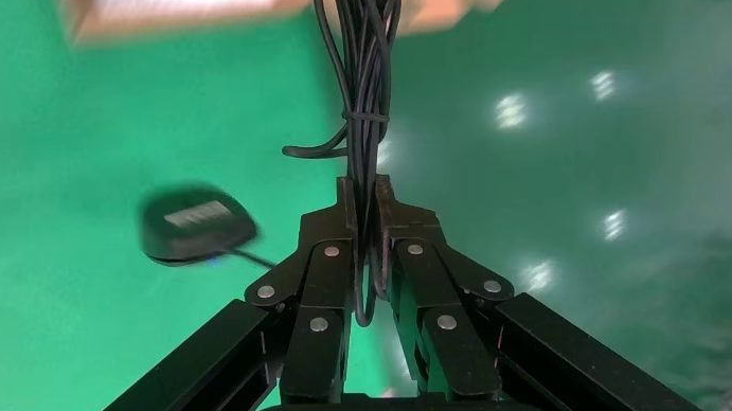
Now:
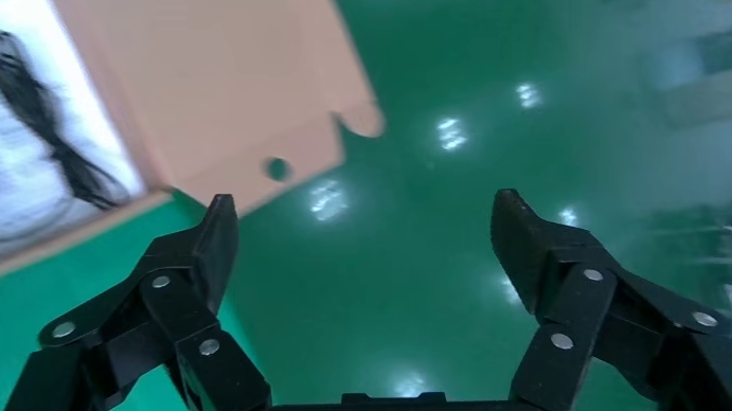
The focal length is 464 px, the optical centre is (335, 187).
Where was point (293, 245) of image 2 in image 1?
[467, 62]
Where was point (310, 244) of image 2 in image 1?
[482, 68]
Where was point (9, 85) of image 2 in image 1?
out of view
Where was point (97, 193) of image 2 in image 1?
out of view
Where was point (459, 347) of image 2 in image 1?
[585, 230]
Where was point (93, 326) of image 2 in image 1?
on the gripper
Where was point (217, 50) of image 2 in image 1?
out of view
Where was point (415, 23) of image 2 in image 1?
out of view
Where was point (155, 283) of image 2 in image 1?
on the gripper
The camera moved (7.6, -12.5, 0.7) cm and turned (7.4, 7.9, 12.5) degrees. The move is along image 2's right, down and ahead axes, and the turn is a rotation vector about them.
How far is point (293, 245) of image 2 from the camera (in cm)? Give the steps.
In image 1: (467, 62)
Lens distortion: small
Corrected for the turn = (467, 62) rotated by (-7.4, -7.9, -12.5) degrees = (376, 109)
Disparity in y = 109 - 245 = -136 px
Pixels from centre = 109 - 187 = -78 px
Depth = (focal length * move down - pixels from centre * move ahead) / disparity = (464 * (-12.5) - (-78) * 0.7) / (-136) = (-5800 - (-54.6)) / (-136) = -5745.4 / (-136) = 42.2 cm
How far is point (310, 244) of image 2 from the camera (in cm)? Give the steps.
In image 1: (482, 68)
Lens distortion: small
Corrected for the turn = (482, 68) rotated by (-7.4, -7.9, -12.5) degrees = (391, 112)
Disparity in y = 112 - 244 = -132 px
Pixels from centre = 112 - 187 = -75 px
Depth = (focal length * move down - pixels from centre * move ahead) / disparity = (464 * (-12.5) - (-75) * 0.7) / (-132) = (-5800 - (-52.5)) / (-132) = -5747.5 / (-132) = 43.5 cm
